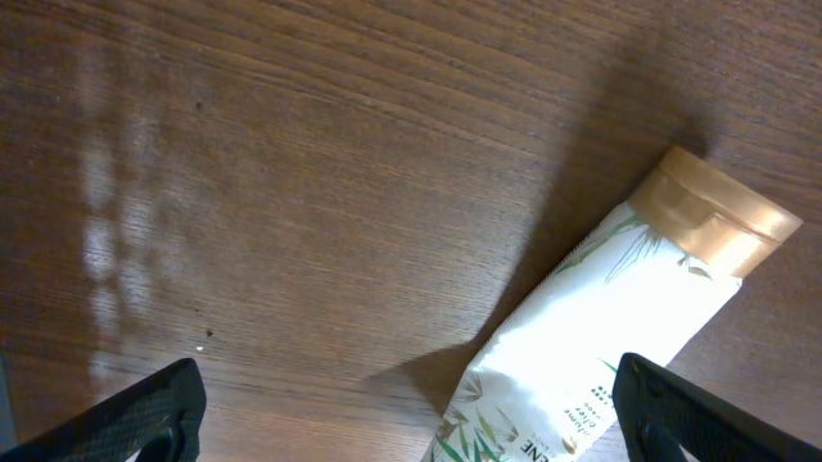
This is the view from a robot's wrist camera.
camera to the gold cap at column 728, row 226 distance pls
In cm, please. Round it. 13 cm
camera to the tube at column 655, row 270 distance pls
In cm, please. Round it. 15 cm
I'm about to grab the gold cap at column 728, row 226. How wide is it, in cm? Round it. 3 cm
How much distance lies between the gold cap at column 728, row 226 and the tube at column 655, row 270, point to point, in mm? 26 mm
